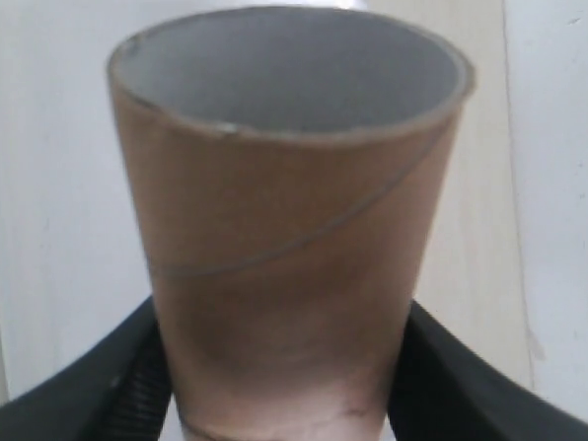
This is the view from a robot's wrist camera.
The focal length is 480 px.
Tell me if the spot at <438, 381> is farther away than the spot at <566, 305>. -> no
The spot at <431, 426> and the spot at <566, 305>: distance? -> about 12.5 inches
Tell me if the spot at <33, 306> is nearer to the camera than 12 inches. -> yes
what is distance of the spot at <224, 427> to the camera -> about 3.6 inches
